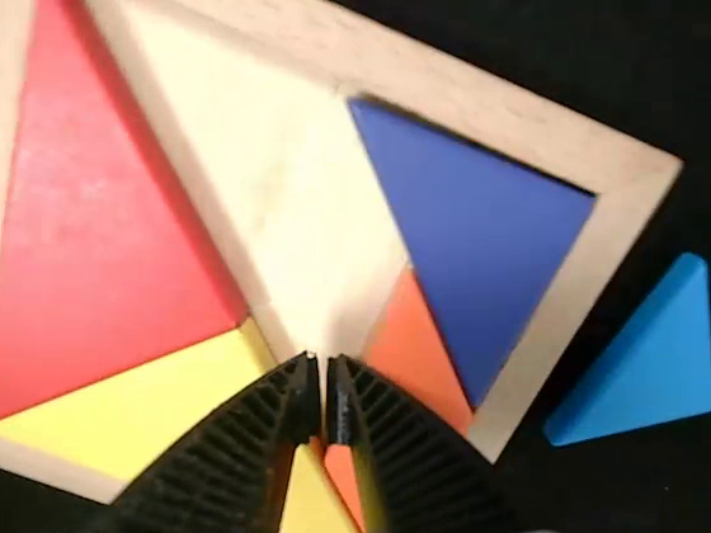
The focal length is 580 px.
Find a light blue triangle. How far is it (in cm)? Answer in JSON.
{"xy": [640, 361], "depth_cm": 11.6}
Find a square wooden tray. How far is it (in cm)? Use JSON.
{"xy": [563, 305], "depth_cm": 11.5}
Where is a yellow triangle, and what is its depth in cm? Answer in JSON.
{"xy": [126, 413], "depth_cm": 13.2}
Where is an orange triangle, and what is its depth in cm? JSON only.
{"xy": [419, 343], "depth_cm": 12.1}
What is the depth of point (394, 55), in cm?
9.9
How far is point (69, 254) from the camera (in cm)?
11.7
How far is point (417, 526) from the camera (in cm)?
8.6
